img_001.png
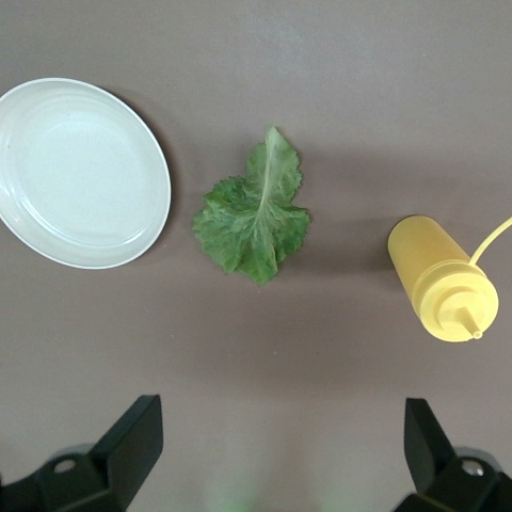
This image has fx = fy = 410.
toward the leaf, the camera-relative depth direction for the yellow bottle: farther
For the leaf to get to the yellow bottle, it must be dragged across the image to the right.
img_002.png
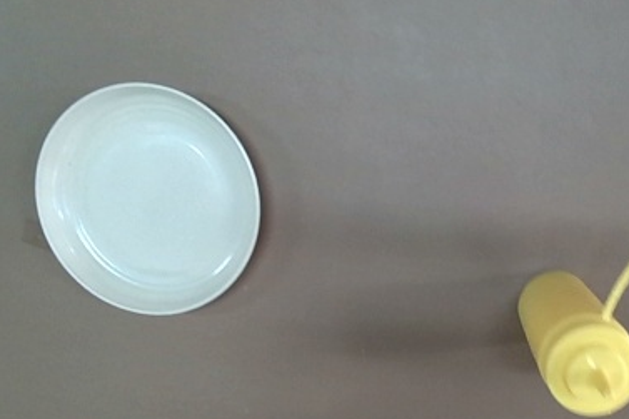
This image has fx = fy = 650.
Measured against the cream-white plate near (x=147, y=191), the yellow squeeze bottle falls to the right in the image.
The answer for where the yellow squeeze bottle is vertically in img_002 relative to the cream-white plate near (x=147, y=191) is down.
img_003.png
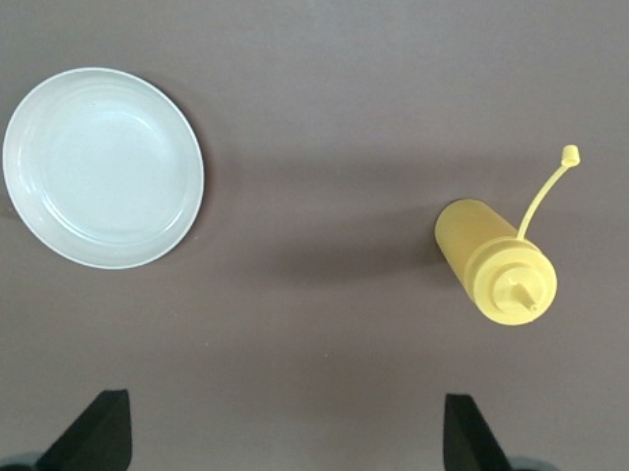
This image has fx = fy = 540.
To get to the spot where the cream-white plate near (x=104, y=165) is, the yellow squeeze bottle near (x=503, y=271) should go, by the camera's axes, 13.8 inches left, 3.5 inches up and 6.0 inches forward.
